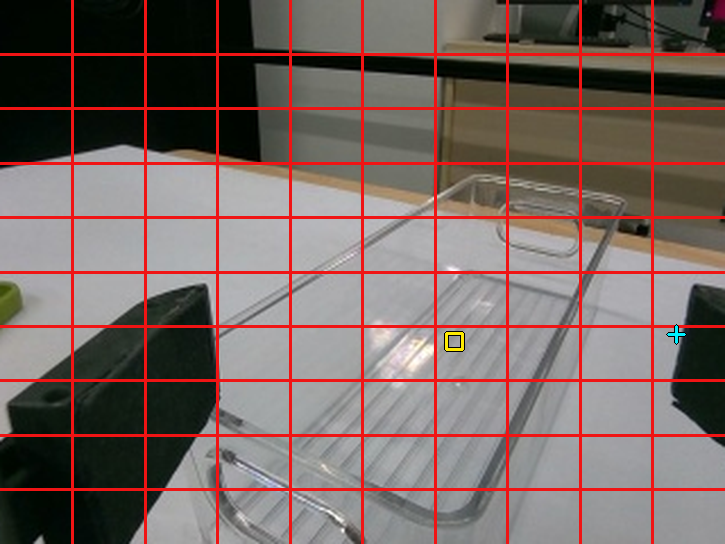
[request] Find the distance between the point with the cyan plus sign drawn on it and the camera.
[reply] 281 mm
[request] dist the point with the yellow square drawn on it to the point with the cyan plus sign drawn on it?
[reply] 137 mm
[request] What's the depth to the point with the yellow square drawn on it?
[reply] 277 mm
